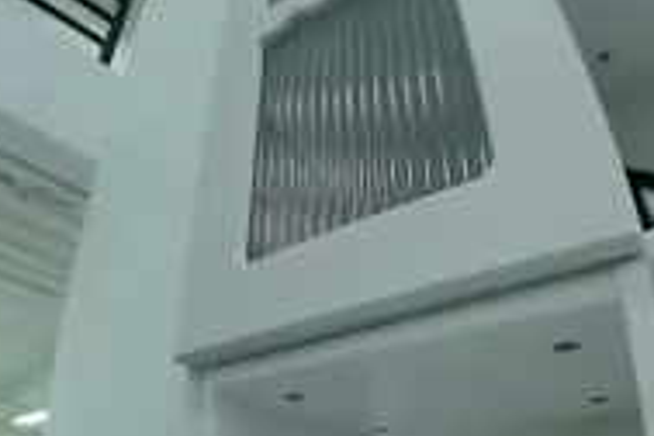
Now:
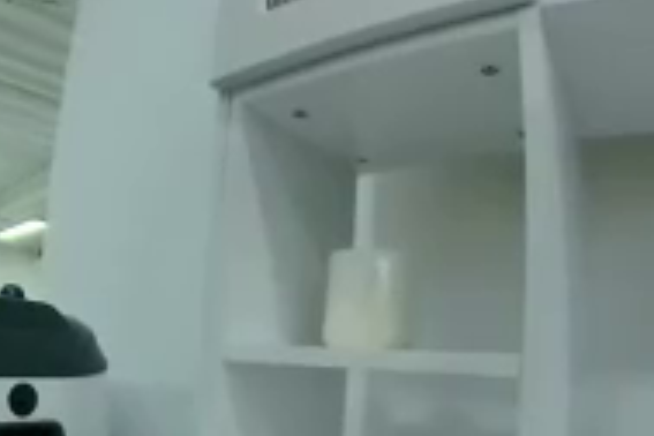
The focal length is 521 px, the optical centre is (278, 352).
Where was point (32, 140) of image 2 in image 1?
[47, 336]
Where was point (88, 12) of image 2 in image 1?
[89, 223]
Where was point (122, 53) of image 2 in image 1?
[123, 264]
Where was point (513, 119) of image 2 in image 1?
[588, 388]
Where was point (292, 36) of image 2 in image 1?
[279, 302]
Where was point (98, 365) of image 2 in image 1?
out of view
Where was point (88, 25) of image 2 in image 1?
[86, 241]
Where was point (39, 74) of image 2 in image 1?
[55, 271]
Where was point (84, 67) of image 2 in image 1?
[87, 275]
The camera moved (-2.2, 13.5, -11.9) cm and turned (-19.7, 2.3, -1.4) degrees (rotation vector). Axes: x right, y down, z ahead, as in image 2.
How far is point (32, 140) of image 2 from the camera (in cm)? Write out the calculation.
Match in image 1: (47, 336)
Lens distortion: too large to triangulate
Depth ≈ 318.9 cm
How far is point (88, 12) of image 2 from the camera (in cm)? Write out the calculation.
Match in image 1: (89, 223)
Lens distortion: too large to triangulate
Depth ≈ 141.6 cm
